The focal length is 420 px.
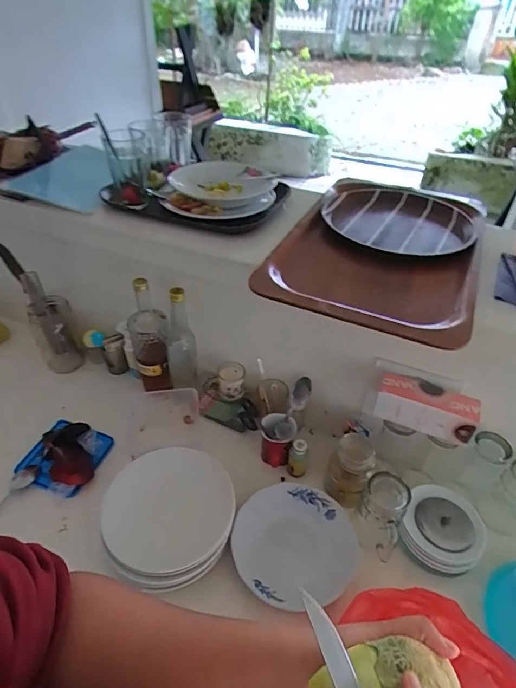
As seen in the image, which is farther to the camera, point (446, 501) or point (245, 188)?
point (245, 188)

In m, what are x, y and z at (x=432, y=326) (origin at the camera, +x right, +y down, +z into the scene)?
(0.230, -0.022, 0.549)

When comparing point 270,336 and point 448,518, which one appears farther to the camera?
point 270,336

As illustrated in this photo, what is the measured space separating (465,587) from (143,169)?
0.968m

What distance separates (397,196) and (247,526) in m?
0.723

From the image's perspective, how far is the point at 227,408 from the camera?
859 millimetres

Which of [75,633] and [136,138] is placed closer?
[75,633]

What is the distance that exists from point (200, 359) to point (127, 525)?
1.141ft

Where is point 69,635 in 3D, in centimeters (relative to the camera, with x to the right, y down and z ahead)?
(-13.6, 21.0, 30.1)

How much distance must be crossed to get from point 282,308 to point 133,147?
39.4 cm

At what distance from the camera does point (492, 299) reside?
62.2cm

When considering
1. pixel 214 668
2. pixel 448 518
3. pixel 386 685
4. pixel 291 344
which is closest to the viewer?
pixel 386 685

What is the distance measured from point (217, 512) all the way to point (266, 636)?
35.7cm

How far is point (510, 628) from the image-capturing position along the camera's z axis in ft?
2.049

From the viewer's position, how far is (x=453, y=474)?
764 mm

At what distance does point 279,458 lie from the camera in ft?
2.548

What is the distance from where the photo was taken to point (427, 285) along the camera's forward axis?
2.172 ft

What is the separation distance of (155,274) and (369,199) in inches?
18.58

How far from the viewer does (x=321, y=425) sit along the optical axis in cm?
88.5

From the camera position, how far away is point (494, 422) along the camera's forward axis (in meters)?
0.692

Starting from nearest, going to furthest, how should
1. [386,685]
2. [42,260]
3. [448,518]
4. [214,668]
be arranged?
[386,685] < [214,668] < [448,518] < [42,260]

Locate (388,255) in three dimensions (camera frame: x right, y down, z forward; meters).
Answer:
(0.224, -0.151, 0.717)

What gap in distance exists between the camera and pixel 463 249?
27.65 inches
